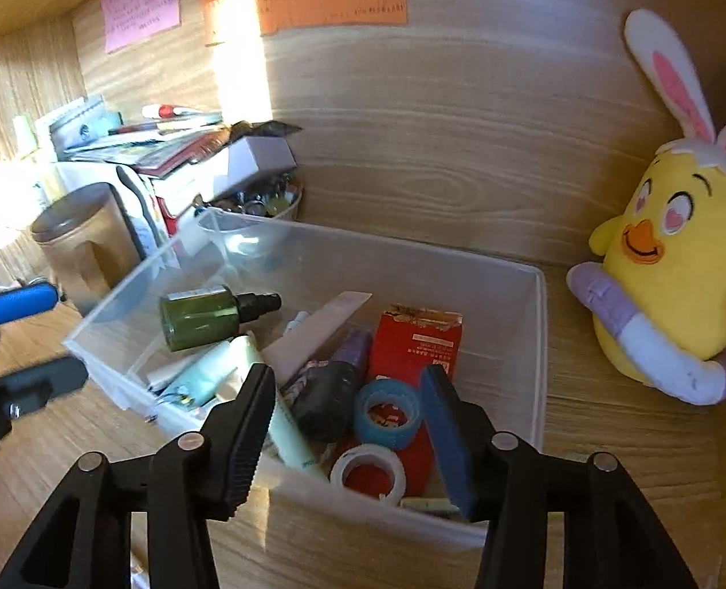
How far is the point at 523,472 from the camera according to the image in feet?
0.214

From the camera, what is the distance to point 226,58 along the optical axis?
28.0cm

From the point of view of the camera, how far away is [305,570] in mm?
142

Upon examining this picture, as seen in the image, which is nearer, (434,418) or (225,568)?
(434,418)

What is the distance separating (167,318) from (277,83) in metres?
0.240

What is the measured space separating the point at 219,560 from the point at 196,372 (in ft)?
0.400

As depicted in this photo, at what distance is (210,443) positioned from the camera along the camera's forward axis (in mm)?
74

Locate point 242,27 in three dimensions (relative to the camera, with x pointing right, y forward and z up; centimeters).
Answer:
(-11.2, 25.4, 25.7)

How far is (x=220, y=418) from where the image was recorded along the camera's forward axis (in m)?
0.084

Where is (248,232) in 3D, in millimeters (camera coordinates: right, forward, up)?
(-91, 268, 50)

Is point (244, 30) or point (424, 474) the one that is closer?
point (424, 474)

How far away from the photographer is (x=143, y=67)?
0.303m

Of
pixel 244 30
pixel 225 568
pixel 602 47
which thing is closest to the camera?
pixel 225 568

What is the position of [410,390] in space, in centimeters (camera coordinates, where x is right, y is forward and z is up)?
(2.7, 19.4, -5.4)

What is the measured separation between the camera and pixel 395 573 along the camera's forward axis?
0.140 metres

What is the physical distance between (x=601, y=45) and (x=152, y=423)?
0.440 m

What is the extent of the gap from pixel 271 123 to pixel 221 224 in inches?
4.41

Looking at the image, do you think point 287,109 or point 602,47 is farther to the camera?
point 287,109

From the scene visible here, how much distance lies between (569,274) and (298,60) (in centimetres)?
29.6

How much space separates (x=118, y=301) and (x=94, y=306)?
105mm

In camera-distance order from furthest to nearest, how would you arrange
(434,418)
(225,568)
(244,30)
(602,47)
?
(244,30), (602,47), (225,568), (434,418)

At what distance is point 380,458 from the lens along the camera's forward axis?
16.6cm

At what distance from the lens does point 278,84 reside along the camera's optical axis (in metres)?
0.290
